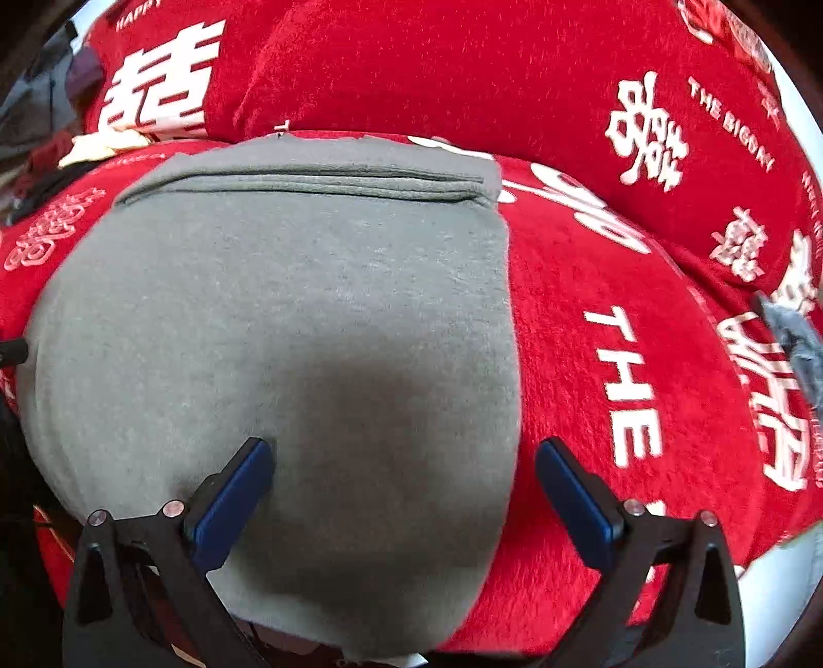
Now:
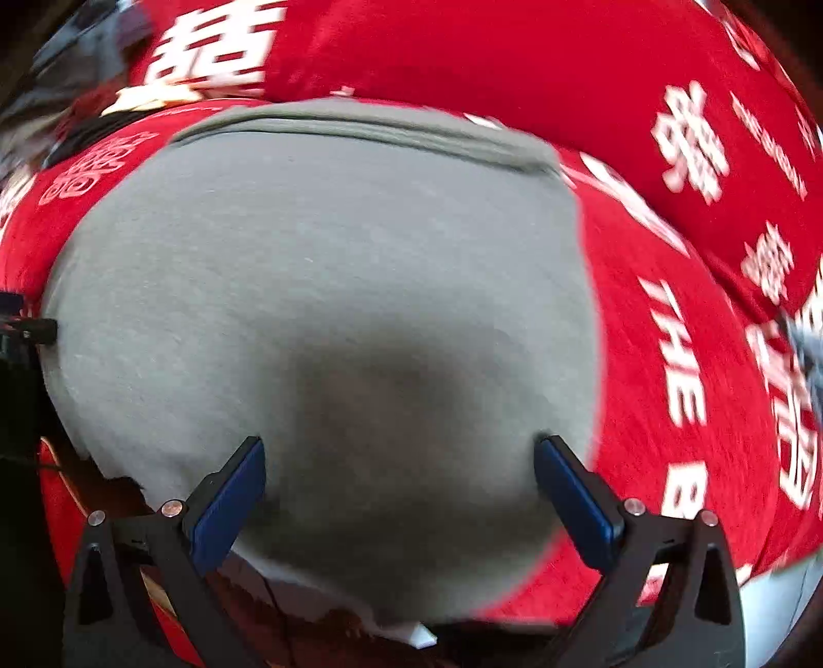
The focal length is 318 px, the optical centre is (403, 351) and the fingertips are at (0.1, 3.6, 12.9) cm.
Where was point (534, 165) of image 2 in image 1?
[464, 194]
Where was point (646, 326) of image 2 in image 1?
[585, 363]
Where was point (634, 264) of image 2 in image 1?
[574, 288]
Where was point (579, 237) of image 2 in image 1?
[505, 271]
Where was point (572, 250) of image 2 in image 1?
[497, 287]
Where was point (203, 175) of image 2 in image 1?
[150, 235]
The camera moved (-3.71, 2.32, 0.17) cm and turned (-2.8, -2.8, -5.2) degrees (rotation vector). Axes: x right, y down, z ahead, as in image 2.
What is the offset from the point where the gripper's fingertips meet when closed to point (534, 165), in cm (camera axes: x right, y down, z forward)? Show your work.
Same point in image 1: (464, 194)
Lens distortion: too large to triangulate
Depth ≈ 20.5 cm
Right of the camera ≈ 10.4 cm
Down from the camera ≈ -14.8 cm
Offset = (right, down, depth) − fingertips = (10.4, -14.8, 20.5) − (0.1, 3.6, 12.9) = (10.3, -18.4, 7.6) cm
If I closed now, would that point be between the fingertips? no
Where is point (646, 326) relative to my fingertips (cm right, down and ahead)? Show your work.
Same point in image 1: (585, 363)
Lens distortion: too large to triangulate
Depth ≈ 14.5 cm
Right of the camera ≈ 14.2 cm
Down from the camera ≈ -1.4 cm
Offset = (right, down, depth) − fingertips = (14.2, -1.4, 14.5) − (0.1, 3.6, 12.9) = (14.1, -5.0, 1.6) cm
If I closed now, would that point be between the fingertips? no
